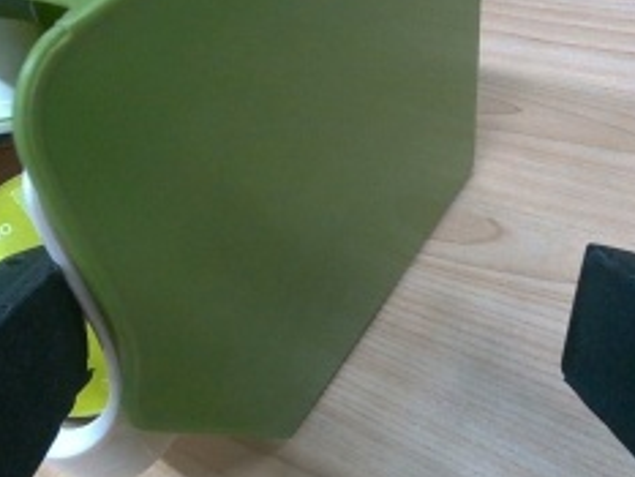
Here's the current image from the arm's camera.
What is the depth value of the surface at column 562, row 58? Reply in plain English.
About 25.7 cm.

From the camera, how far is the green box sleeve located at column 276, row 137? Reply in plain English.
I'd estimate 11.4 cm.

